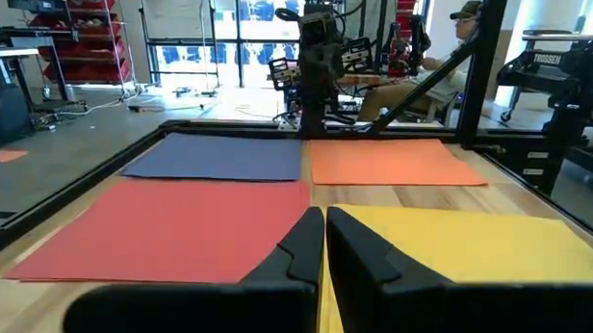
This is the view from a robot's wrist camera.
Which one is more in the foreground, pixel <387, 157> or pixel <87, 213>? Pixel <87, 213>.
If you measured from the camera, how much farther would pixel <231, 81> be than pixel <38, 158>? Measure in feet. 5.5 feet.
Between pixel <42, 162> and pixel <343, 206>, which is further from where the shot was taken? Pixel <42, 162>.
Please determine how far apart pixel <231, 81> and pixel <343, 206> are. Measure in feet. 14.4 feet.
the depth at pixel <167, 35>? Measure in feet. 14.2 feet.
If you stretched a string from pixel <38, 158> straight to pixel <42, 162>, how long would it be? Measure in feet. 0.4 feet.
